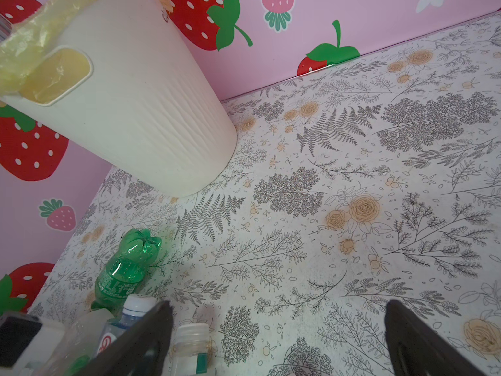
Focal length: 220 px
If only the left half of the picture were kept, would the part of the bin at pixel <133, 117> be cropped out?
No.
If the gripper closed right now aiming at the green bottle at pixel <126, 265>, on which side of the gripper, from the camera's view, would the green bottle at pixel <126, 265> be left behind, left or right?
Left.
